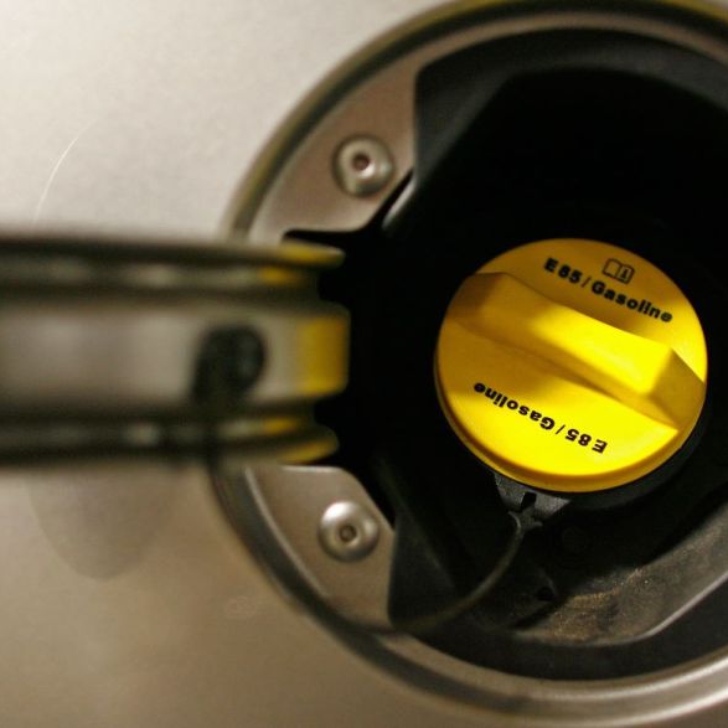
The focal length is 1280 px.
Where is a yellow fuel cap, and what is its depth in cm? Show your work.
Location: (571, 366)
Edge pixels: (439, 344), (705, 386)
Span in the image = √((705 − 439)² + (386 − 344)²) = 269 px
Physical span ≈ 7.4 cm
Depth = focal length × physical span / span in the image = 1280 × 7.4 / 269 = 35.2 cm
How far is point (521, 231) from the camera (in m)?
0.36
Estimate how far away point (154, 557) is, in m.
0.29
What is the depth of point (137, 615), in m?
0.29
